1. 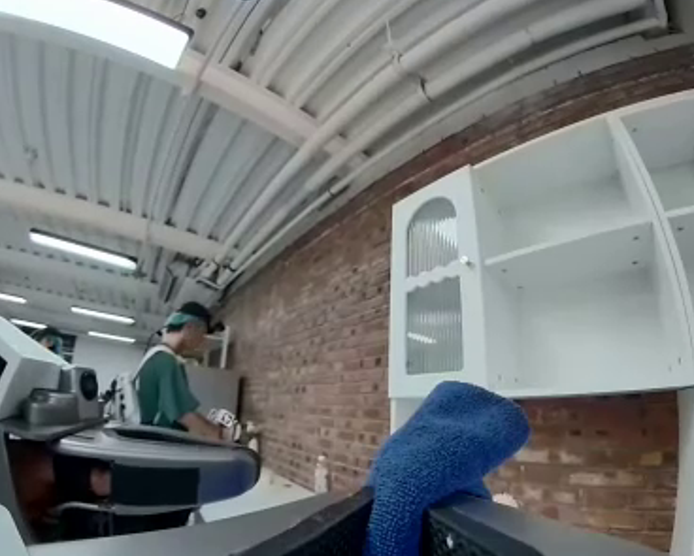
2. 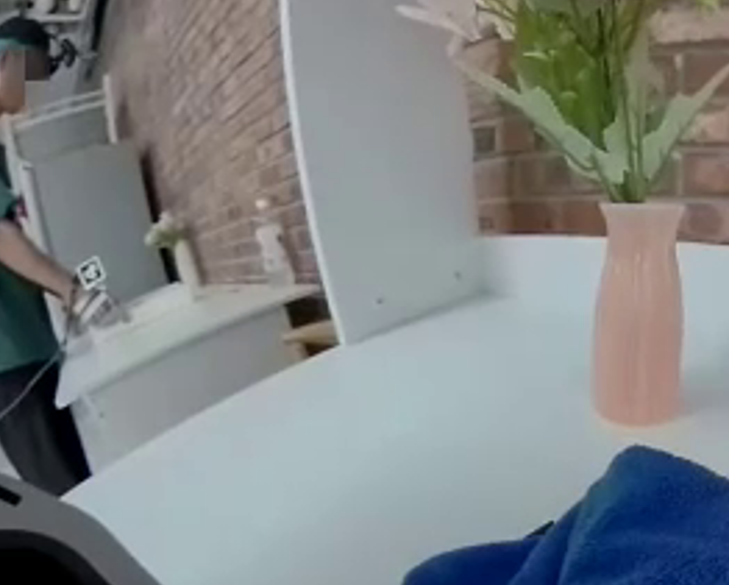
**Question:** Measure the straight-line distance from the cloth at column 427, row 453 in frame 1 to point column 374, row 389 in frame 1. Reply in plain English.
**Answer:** I get 1.189 meters.

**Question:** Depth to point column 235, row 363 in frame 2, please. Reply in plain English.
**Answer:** Its depth is about 0.989 meters.

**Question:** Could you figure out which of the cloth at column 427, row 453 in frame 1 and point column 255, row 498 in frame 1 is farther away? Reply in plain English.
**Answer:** My answer is point column 255, row 498 in frame 1.

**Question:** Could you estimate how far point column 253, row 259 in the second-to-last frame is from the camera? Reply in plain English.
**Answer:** The depth is 2.579 meters.

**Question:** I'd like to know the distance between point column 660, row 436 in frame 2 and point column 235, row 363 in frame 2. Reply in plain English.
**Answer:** ~0.919 meters

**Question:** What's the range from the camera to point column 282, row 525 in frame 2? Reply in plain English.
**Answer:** Its depth is about 0.219 meters.

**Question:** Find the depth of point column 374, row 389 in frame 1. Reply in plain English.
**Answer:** Somewhere near 1.188 meters.

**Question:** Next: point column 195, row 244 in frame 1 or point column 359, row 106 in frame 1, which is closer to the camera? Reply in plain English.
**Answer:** Should be point column 359, row 106 in frame 1.

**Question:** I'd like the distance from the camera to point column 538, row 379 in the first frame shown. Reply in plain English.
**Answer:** 0.623 meters, roughly.

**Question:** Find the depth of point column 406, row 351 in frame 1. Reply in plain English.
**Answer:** 0.723 meters or so.

